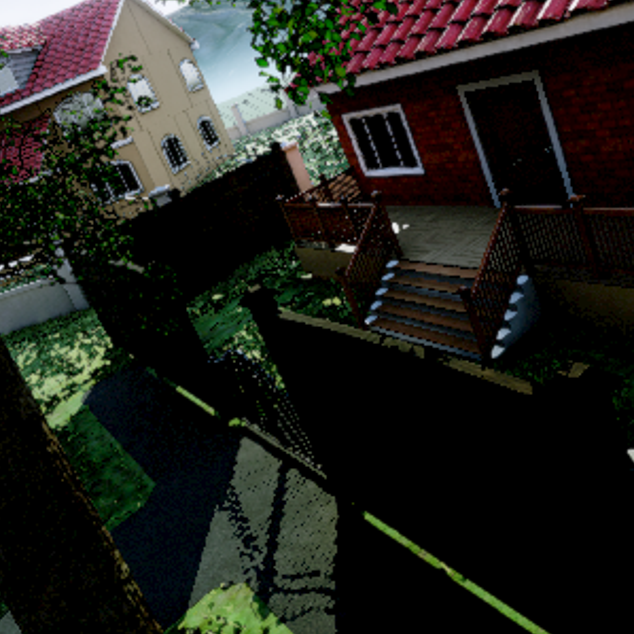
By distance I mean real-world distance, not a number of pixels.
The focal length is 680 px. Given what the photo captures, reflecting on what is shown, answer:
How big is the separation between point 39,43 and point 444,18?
25092 mm

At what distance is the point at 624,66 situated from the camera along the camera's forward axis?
8.12m

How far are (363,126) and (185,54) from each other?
82.4 feet

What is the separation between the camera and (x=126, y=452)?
11010 millimetres

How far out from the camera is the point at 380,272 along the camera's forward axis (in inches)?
436

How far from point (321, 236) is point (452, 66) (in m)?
4.22

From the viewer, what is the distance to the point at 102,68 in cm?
2686

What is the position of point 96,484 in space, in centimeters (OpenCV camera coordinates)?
(-312, 230, 1049)

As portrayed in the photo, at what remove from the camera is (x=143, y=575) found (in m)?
8.20

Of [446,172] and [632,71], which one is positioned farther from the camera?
[446,172]

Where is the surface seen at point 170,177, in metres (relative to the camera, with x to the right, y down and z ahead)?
(-6.49, -6.51, 30.54)

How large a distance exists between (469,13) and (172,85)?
26045 mm

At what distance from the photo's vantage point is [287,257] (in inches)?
640

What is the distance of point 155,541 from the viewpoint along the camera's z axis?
8.64m

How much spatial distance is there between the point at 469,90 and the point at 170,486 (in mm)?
7389

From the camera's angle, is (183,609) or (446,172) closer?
(183,609)

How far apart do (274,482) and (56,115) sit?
24732 mm

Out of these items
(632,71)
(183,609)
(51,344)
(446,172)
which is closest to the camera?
(183,609)

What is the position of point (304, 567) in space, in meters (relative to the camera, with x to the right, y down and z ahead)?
(-0.09, 2.41, 7.19)

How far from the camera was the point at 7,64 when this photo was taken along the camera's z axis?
91.4 ft

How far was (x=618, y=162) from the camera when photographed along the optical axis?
9.00 metres

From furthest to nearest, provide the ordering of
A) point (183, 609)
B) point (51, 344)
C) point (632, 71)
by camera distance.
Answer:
point (51, 344), point (632, 71), point (183, 609)
